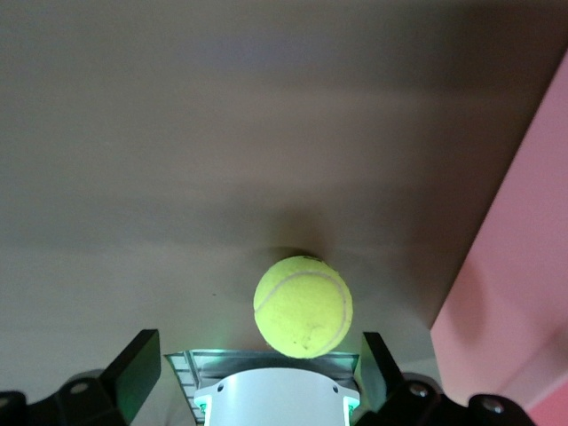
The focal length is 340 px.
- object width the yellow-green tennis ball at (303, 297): 6.7 centimetres
